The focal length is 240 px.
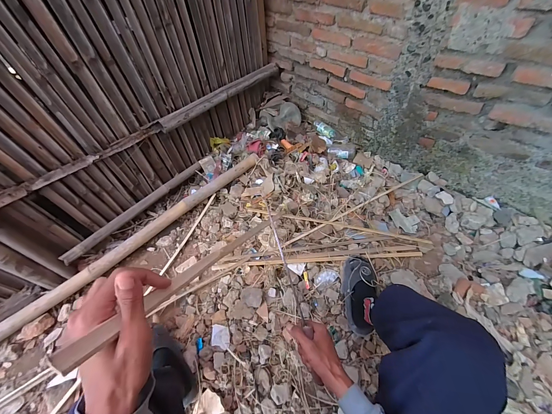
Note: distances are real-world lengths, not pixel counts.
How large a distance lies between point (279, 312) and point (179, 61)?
1143 millimetres

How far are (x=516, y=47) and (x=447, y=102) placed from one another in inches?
9.99

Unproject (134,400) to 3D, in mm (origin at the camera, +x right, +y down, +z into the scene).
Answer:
(-138, 189, 236)

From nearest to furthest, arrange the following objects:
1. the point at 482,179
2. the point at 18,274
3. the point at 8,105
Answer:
the point at 8,105
the point at 18,274
the point at 482,179

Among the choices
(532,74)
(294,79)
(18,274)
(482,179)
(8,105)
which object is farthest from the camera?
(294,79)

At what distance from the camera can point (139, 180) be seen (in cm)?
116.5

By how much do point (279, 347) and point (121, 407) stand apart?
730 millimetres

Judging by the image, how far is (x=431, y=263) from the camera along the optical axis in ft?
3.463

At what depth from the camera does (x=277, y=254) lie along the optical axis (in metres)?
1.056

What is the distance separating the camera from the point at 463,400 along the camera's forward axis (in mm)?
396

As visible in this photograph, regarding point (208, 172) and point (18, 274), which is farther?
point (208, 172)

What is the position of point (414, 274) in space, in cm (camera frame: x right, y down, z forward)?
(57.9, 28.1, 101.0)

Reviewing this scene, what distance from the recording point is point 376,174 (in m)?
1.327

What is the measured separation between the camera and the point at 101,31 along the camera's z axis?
82.6cm

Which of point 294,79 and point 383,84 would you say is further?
point 294,79

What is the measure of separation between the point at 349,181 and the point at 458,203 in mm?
535

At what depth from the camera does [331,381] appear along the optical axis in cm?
45.0

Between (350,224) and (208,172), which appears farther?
(208,172)

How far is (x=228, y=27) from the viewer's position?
116.5 cm

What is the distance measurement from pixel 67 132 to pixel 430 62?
1429 millimetres

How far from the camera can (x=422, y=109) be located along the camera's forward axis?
110.8 cm

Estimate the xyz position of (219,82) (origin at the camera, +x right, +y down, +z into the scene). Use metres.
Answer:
(-0.297, -0.656, 1.268)

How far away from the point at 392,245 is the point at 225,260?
76.5 cm
